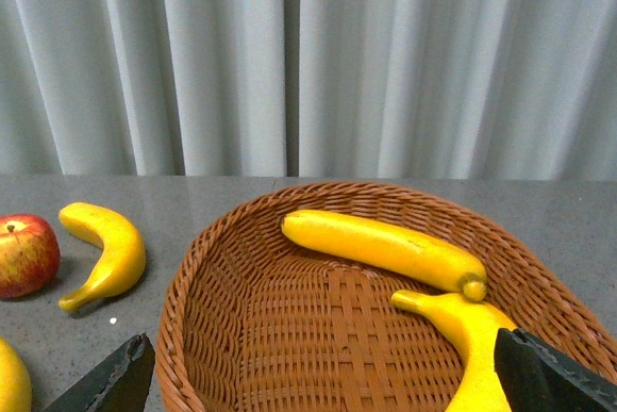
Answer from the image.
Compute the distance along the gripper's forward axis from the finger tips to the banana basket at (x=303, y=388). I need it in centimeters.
11.7 centimeters ahead.
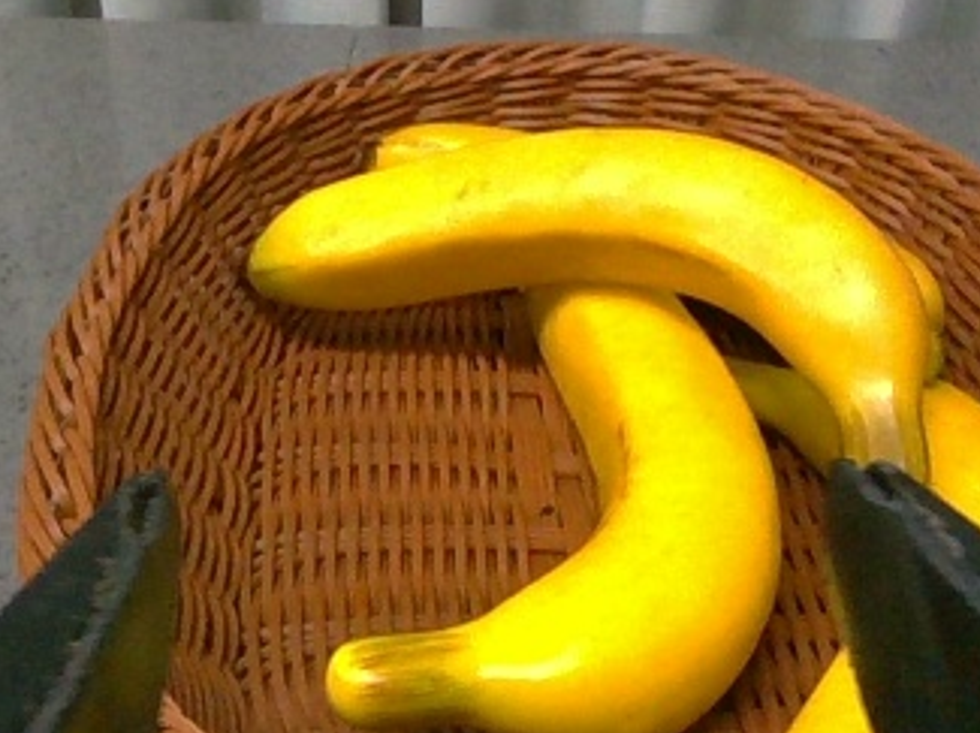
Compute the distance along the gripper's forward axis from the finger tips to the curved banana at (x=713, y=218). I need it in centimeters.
19.0 centimeters ahead.
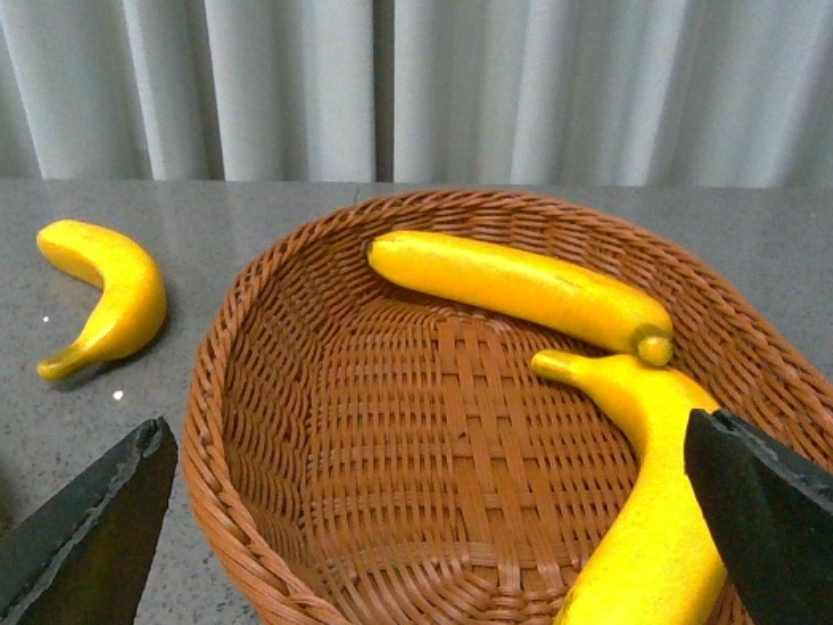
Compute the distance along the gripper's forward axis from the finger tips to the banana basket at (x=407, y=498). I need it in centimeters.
11.8 centimeters ahead.
